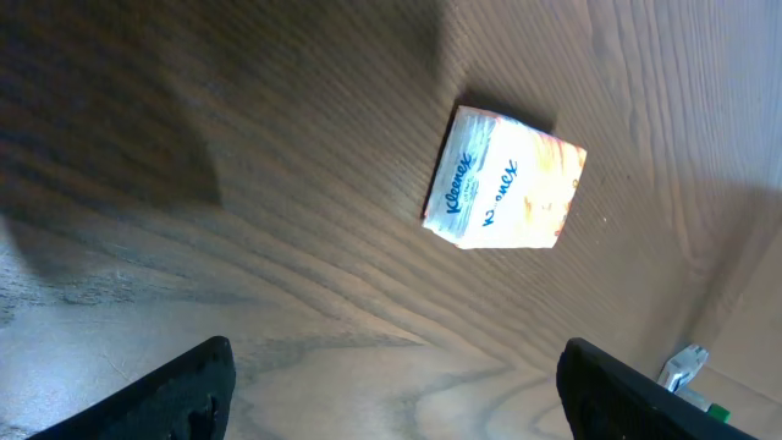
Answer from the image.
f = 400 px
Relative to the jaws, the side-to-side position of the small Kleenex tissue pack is 45 millimetres right.
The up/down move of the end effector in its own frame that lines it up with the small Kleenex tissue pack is 22 millimetres up.
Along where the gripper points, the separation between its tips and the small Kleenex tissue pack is 77 millimetres.
